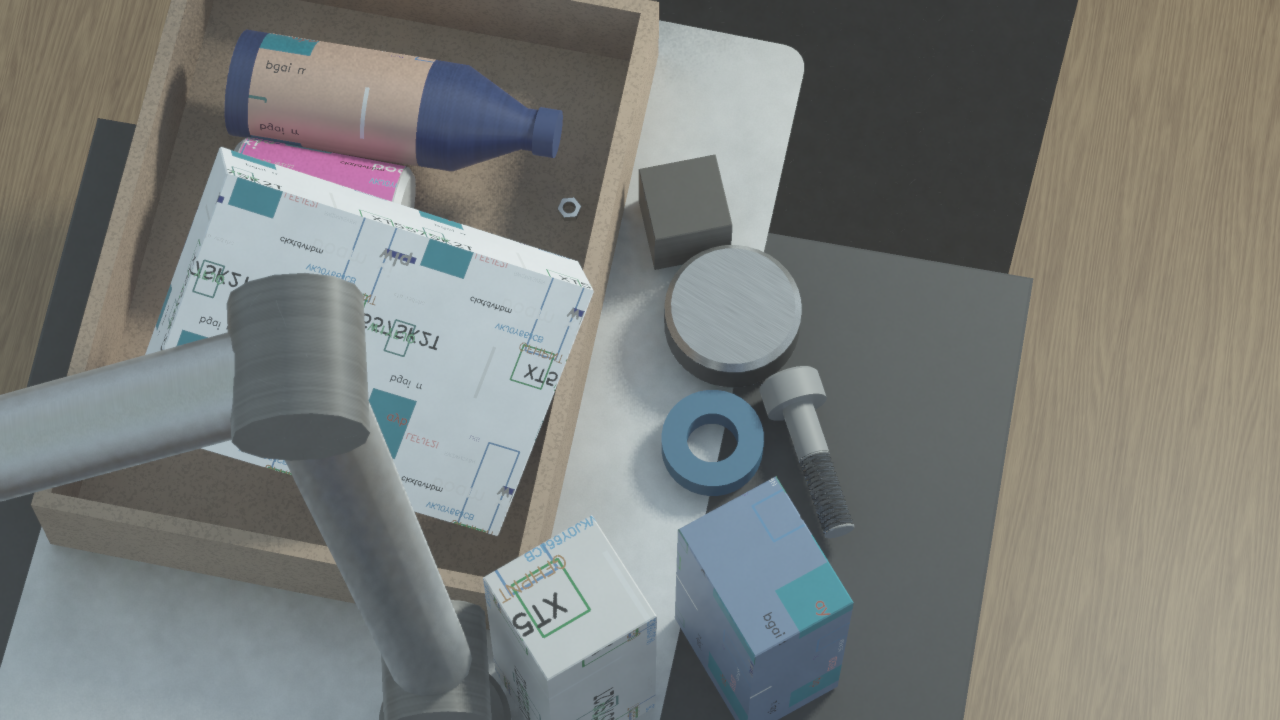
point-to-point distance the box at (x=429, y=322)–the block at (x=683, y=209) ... 22cm
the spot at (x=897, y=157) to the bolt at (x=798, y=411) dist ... 73cm
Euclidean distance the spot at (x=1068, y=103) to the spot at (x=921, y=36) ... 66cm
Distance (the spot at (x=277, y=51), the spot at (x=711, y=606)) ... 46cm
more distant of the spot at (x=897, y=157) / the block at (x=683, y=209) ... the spot at (x=897, y=157)
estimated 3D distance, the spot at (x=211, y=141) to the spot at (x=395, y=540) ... 61cm
